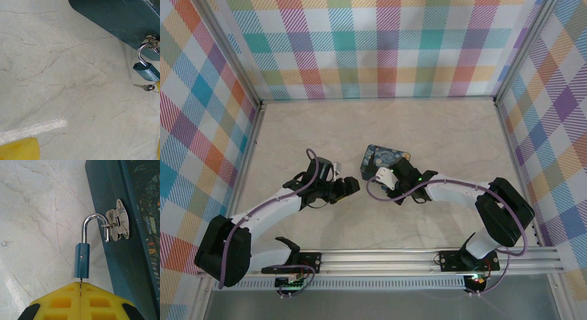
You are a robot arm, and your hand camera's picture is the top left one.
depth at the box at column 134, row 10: 12 centimetres
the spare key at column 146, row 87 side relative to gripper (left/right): right
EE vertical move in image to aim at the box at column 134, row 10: up
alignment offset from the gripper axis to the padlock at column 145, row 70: 5 centimetres right, then 0 centimetres up
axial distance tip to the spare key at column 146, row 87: 16 centimetres
